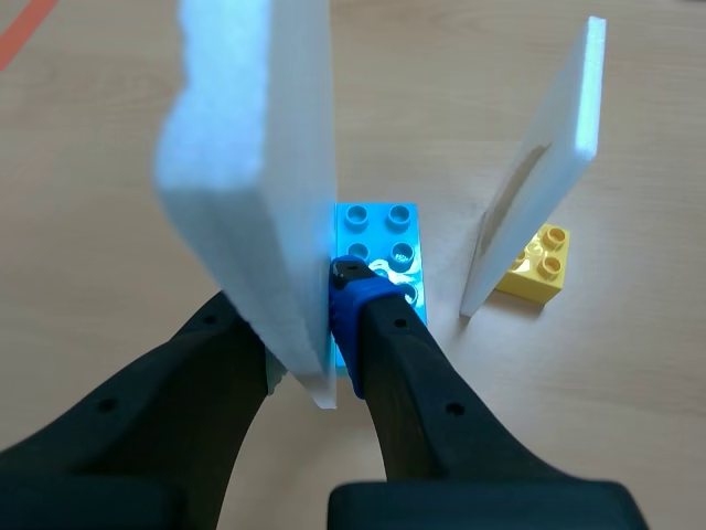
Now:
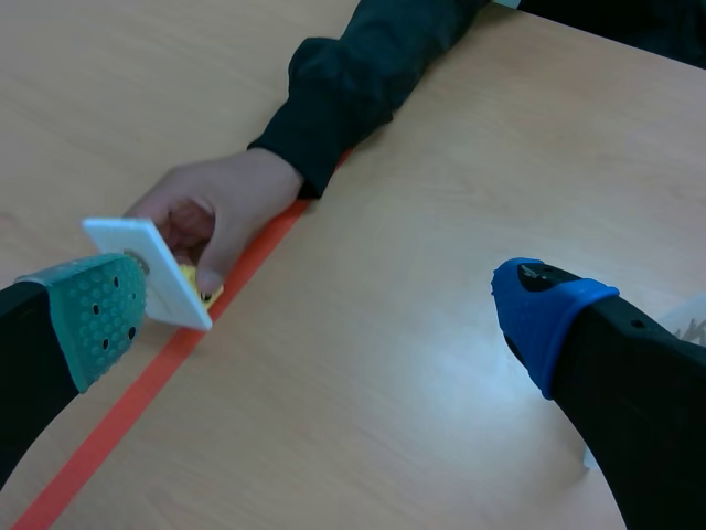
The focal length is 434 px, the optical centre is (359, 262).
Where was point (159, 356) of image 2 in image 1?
out of view
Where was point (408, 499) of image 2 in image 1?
out of view
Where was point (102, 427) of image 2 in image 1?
out of view
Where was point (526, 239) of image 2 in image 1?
hidden
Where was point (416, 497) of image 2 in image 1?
out of view
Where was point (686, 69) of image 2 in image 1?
out of view
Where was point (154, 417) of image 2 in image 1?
out of view
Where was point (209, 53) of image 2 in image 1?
out of view
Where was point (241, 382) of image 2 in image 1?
out of view
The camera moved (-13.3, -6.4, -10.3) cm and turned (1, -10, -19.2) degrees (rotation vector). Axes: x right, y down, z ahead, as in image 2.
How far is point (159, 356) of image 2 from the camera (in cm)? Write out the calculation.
Match in image 1: out of view, so can't triangulate
Depth by eye ≈ 32.0 cm
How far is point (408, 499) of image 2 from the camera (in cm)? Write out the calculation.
Match in image 1: out of view, so can't triangulate
Depth by eye ≈ 28.1 cm
